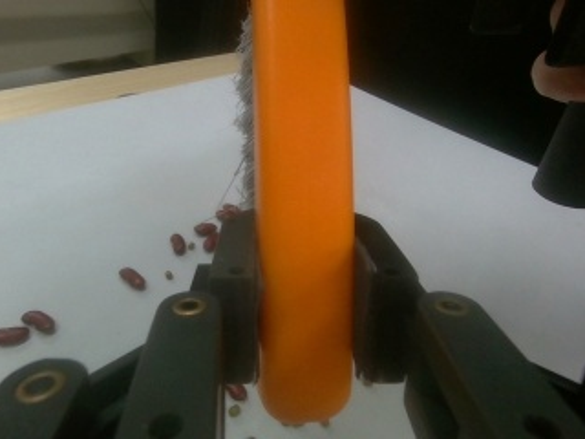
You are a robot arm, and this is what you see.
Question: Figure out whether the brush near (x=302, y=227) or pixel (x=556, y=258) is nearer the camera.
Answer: The brush near (x=302, y=227)

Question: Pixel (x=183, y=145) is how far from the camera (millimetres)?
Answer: Around 329 millimetres

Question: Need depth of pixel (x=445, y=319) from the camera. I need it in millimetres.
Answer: Around 69 millimetres

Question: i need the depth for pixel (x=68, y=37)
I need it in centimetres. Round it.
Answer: Around 129 centimetres

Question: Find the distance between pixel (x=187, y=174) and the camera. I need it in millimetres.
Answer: Around 299 millimetres

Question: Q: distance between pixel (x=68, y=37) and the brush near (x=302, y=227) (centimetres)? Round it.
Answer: Around 156 centimetres

